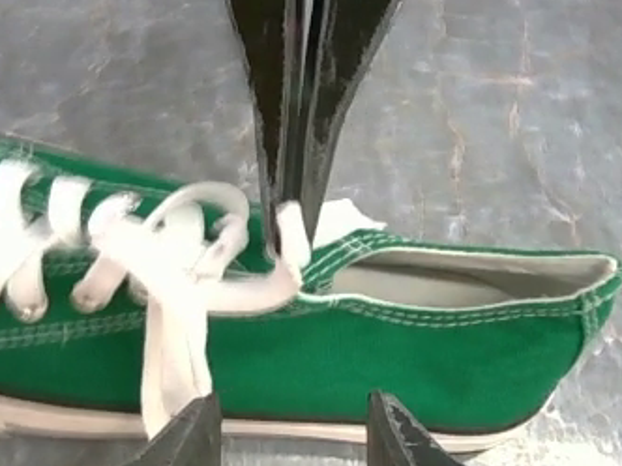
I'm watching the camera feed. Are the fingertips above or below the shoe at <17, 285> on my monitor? In the image, the fingertips are below the shoe at <17, 285>.
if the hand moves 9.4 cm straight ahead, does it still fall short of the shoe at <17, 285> No.
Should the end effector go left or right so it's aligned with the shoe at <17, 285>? My answer: left.
